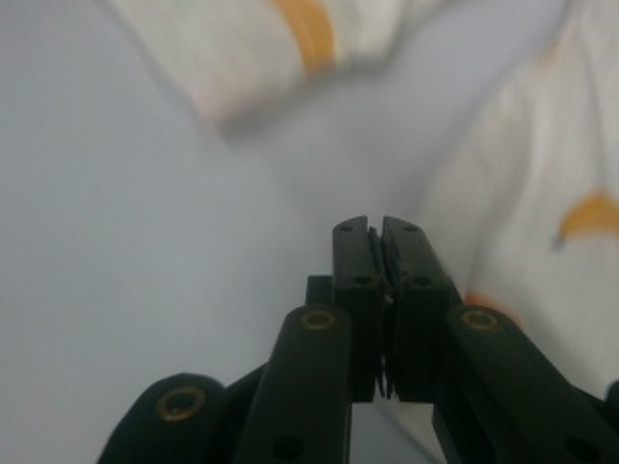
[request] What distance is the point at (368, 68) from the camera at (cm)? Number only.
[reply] 14.9
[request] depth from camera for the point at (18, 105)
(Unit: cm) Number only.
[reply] 15.2
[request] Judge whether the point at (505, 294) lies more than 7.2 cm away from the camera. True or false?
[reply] true
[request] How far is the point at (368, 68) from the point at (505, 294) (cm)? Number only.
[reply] 9.0
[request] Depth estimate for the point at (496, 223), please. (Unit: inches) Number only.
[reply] 5.1
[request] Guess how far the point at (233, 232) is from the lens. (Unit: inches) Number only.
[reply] 5.2
